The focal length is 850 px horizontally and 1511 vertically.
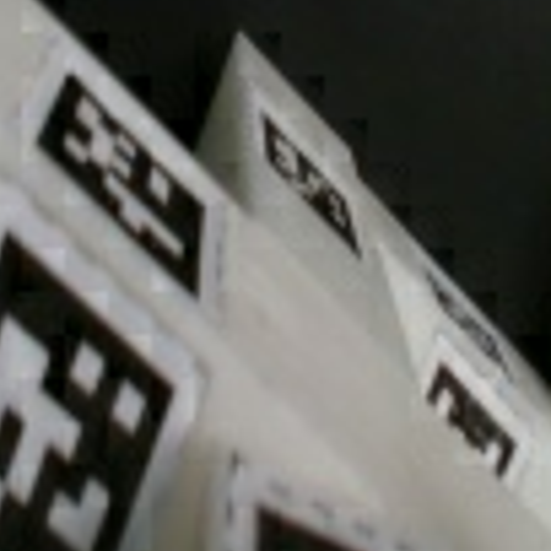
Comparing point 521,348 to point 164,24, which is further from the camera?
point 521,348

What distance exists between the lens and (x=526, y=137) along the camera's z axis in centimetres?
19.7

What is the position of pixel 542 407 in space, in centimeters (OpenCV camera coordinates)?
(6.0, 1.7, 19.2)

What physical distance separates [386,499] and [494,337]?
104 millimetres

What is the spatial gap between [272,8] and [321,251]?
0.061 metres

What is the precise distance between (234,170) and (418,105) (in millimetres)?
70

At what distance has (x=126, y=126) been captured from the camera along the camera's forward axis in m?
0.113

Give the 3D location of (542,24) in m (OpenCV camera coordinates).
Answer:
(0.061, -0.032, 0.192)

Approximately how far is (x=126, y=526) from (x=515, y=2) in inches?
4.95

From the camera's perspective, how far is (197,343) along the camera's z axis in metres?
0.096

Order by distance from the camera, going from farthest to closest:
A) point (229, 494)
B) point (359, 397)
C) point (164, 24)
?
1. point (164, 24)
2. point (359, 397)
3. point (229, 494)

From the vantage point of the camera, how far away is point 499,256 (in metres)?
0.203

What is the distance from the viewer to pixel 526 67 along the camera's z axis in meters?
0.194

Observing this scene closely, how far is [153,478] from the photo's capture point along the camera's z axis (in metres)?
0.099

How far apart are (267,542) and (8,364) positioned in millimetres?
31

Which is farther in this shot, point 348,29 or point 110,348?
point 348,29

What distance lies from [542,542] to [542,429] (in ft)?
0.183

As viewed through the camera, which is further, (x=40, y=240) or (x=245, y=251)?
(x=245, y=251)

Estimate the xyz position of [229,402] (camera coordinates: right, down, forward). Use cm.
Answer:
(-0.5, 0.8, 9.7)

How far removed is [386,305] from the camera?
0.140 metres

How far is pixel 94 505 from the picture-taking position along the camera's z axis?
9.9cm

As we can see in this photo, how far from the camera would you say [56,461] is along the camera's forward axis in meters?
0.098

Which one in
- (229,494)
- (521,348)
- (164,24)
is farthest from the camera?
(521,348)
